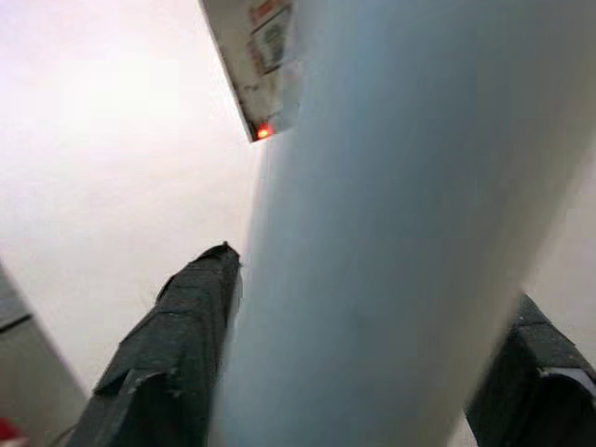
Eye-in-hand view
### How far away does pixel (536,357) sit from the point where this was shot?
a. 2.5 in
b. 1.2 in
a.

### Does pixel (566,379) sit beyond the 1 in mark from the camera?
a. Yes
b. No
a.

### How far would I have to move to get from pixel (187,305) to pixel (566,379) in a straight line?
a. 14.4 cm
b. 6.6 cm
b.

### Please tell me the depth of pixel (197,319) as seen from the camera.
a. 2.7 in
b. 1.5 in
a.

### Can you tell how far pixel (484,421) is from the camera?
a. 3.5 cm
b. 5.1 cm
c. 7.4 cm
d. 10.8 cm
c.

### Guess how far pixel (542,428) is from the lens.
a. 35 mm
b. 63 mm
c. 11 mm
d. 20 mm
b.

